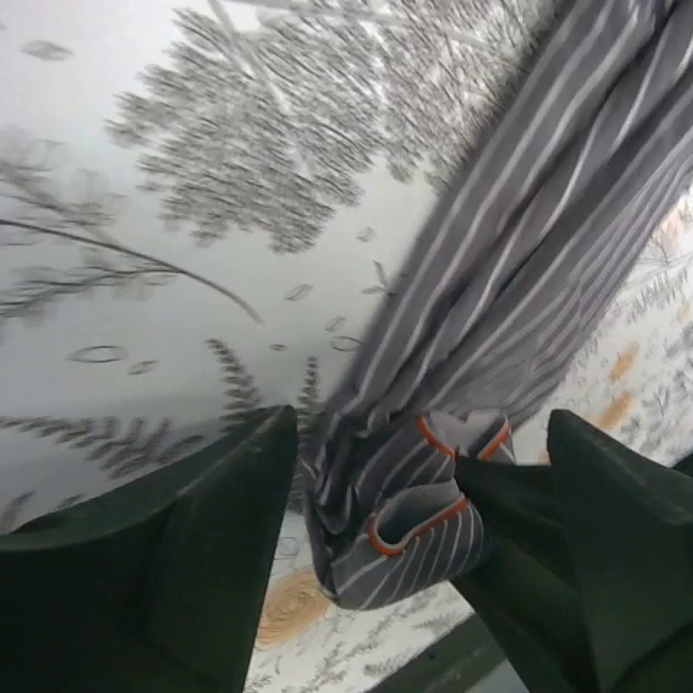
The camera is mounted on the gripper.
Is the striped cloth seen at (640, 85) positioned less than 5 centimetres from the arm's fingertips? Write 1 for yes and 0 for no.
0
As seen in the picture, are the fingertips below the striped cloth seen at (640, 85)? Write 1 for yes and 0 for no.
1
